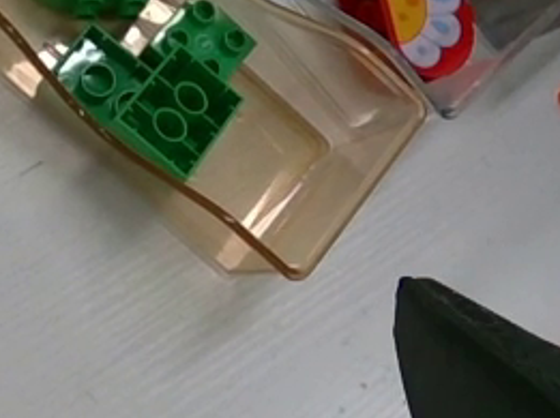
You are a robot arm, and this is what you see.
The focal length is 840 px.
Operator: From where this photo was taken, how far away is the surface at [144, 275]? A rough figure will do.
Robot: Depth: 13 inches.
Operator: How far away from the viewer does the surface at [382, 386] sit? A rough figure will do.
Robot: I'd estimate 14 inches.
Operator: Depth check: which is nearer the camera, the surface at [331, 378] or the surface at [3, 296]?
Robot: The surface at [3, 296] sits closer.
